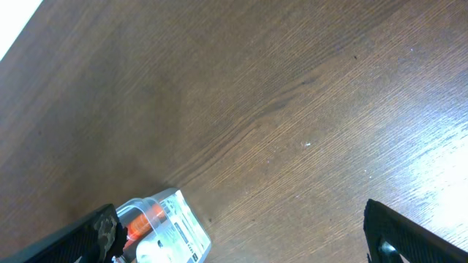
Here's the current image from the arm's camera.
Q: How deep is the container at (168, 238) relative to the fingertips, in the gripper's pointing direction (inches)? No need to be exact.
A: 5
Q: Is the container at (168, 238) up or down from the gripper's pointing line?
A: down
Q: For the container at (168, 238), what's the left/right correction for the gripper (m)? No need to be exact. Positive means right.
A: -0.08
